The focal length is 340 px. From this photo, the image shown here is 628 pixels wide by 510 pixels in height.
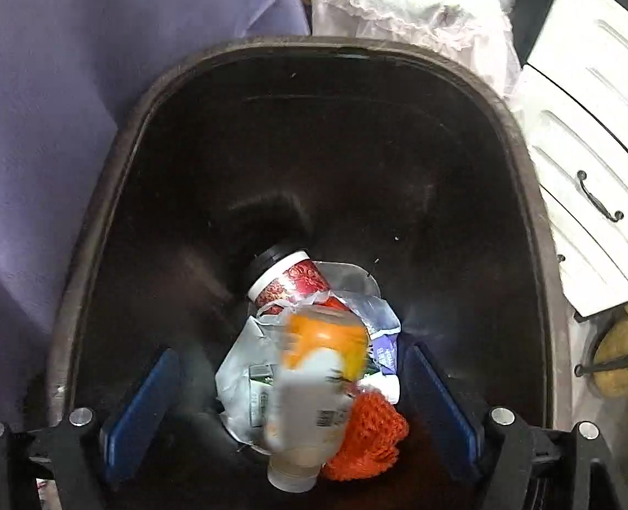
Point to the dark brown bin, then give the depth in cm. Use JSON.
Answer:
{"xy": [110, 189], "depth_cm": 13.2}

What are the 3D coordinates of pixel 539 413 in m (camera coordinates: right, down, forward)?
(0.090, 0.061, 0.100)

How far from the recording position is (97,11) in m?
0.088

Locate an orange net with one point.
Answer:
(368, 438)

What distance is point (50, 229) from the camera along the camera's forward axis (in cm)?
9.9

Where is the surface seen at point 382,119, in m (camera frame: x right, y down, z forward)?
(0.047, -0.090, 0.210)

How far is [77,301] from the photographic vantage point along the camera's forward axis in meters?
0.112

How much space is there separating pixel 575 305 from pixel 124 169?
2.622 ft

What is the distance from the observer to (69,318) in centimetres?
10.8

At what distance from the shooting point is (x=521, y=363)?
0.120 metres

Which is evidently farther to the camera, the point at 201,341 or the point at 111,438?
the point at 201,341

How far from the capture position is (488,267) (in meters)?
0.158

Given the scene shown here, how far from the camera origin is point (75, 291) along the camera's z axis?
0.368 feet

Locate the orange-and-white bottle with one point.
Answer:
(318, 386)

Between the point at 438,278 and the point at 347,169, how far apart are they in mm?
112

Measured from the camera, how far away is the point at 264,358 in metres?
0.277

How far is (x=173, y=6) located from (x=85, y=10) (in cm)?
6.1

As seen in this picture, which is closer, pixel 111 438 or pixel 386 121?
pixel 111 438

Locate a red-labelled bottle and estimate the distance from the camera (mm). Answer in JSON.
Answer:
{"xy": [291, 279], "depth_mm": 343}

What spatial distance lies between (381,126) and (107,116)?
16.9cm

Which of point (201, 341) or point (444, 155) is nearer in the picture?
point (444, 155)
